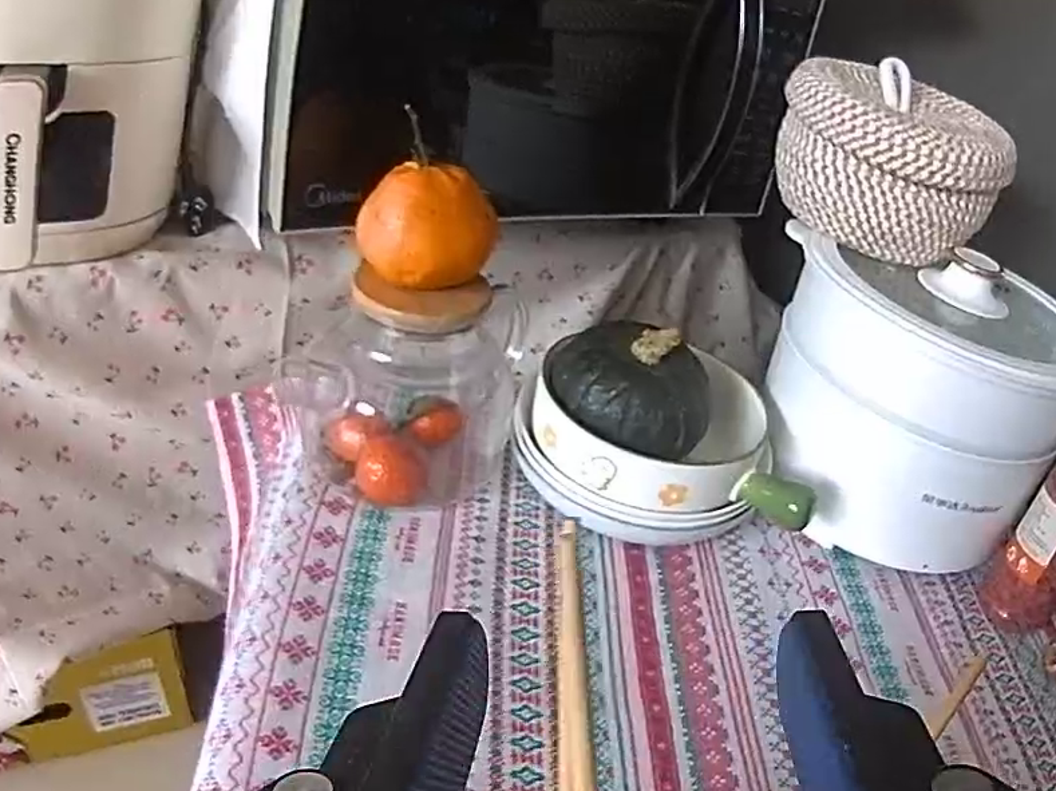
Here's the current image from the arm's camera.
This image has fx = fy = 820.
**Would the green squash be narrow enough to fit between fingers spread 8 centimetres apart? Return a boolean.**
false

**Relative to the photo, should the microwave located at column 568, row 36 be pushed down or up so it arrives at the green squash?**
down

